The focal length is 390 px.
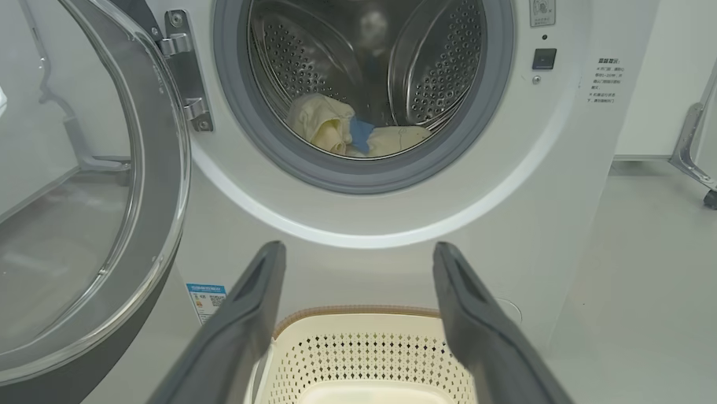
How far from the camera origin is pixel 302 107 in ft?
2.136

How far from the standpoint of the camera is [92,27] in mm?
290

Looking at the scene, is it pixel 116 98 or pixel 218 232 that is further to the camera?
pixel 218 232

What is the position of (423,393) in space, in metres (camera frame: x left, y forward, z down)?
(-0.099, 0.581, 0.291)

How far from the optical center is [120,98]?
1.117ft

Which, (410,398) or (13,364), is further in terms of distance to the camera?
(410,398)

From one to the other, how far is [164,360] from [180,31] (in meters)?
0.540

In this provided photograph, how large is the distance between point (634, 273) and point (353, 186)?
676 millimetres

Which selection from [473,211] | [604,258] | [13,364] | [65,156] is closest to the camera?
[13,364]

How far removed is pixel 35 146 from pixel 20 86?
0.044 meters

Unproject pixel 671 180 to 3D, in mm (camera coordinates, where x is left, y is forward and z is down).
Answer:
(-948, 1129, -63)

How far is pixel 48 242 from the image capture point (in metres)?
0.294

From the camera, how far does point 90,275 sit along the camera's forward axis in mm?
337

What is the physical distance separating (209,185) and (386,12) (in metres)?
0.422

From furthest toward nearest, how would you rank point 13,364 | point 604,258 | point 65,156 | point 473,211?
point 604,258, point 473,211, point 65,156, point 13,364

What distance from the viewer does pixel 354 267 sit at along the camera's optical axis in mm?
563

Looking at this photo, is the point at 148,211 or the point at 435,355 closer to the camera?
the point at 148,211

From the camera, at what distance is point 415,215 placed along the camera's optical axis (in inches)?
20.66

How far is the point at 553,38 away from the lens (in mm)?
389

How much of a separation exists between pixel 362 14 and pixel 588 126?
0.424m

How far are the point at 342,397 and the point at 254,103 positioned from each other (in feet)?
1.467

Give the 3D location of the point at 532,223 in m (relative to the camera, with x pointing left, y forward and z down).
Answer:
(-0.223, 0.489, 0.028)

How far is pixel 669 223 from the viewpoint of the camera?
3.091 feet
